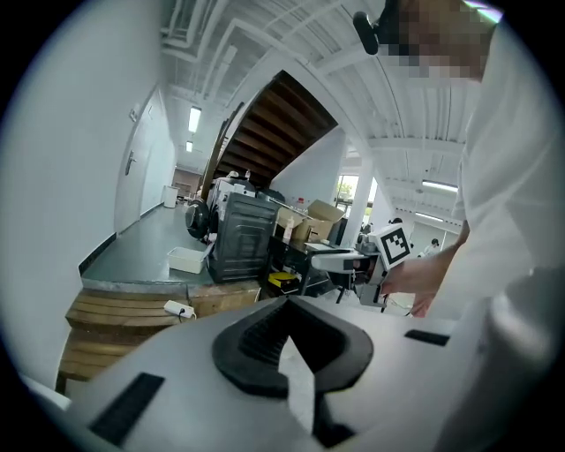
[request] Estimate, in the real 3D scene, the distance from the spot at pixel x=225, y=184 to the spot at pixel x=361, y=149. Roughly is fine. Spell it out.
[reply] Two hundred thirty-six centimetres.
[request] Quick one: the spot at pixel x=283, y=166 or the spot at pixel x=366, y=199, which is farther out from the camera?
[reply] The spot at pixel x=283, y=166.
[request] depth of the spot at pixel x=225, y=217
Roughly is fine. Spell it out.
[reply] One hundred one centimetres.
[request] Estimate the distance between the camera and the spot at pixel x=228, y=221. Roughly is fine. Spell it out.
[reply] One hundred three centimetres.
